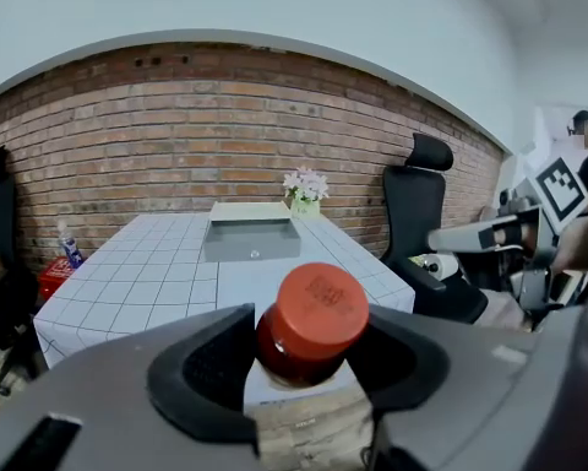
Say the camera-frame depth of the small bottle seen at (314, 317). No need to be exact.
3 in
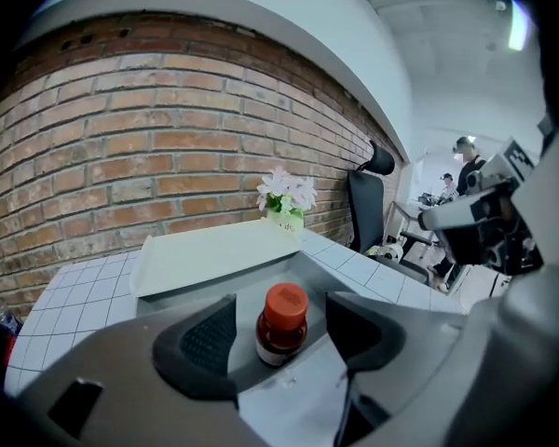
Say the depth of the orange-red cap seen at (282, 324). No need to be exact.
3 in
